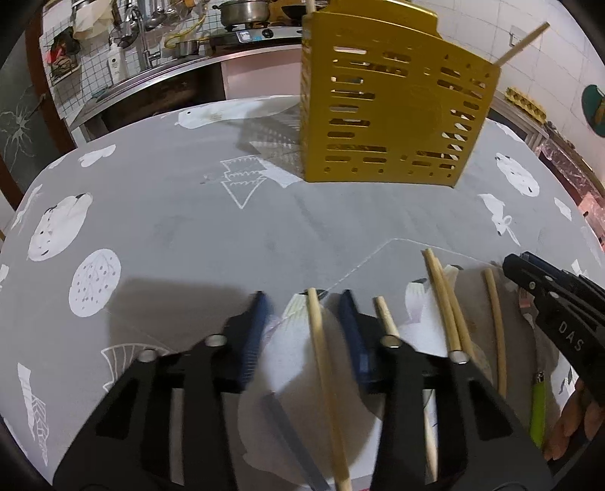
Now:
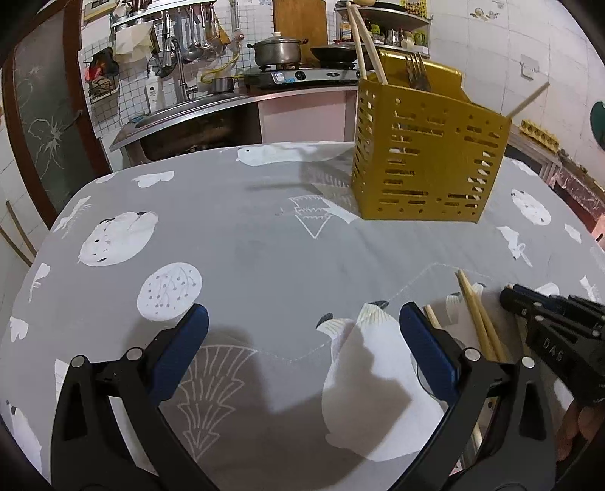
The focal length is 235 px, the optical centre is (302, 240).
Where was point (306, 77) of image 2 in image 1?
[274, 35]
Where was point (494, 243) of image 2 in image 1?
[475, 213]
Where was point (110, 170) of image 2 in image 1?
[77, 149]
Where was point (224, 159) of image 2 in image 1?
[163, 125]
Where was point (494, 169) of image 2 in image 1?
[476, 124]
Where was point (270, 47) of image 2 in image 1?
[236, 6]
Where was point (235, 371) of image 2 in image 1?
hidden
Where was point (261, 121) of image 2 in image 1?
[225, 82]
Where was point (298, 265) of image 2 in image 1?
[218, 243]
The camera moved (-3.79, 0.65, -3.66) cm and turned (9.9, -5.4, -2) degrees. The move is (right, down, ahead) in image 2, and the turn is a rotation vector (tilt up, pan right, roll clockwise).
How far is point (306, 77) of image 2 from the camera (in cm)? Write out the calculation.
Match in image 1: (274, 35)
Lens distortion: too large to triangulate
Depth by eye ≈ 92.2 cm
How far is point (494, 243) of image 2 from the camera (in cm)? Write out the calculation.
Match in image 1: (475, 213)
Lens distortion: too large to triangulate
Depth by eye ≈ 19.2 cm
